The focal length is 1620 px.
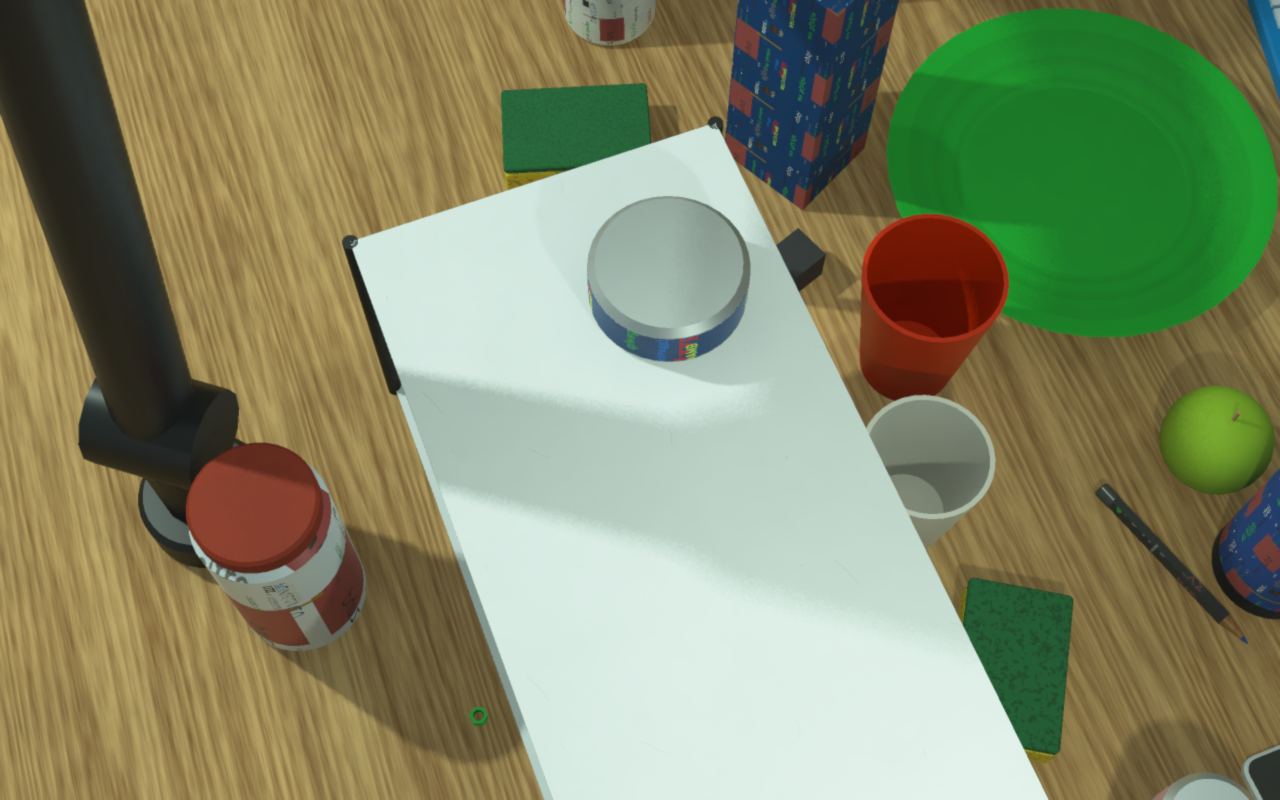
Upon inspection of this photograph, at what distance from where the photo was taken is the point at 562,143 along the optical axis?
1.097m

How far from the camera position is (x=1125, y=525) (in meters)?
1.006

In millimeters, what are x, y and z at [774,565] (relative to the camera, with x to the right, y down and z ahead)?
(67, 82, 803)

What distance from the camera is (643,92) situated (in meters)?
1.115

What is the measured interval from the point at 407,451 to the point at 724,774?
360mm

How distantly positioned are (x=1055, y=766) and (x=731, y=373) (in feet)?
1.043

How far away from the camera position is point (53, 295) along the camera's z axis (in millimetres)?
1077

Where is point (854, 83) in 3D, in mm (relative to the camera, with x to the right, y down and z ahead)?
(135, -200, 1019)

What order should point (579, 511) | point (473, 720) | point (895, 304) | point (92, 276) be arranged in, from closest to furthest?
point (92, 276) → point (579, 511) → point (473, 720) → point (895, 304)

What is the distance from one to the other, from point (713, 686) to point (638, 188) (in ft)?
0.929

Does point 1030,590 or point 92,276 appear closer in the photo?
point 92,276

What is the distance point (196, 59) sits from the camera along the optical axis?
1158 millimetres

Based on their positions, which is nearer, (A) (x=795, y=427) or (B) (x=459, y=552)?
(A) (x=795, y=427)

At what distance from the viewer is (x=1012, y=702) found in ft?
3.068

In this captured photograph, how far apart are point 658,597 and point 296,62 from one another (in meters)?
0.558

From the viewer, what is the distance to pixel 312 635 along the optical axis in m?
0.948

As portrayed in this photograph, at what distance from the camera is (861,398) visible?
104.8 centimetres
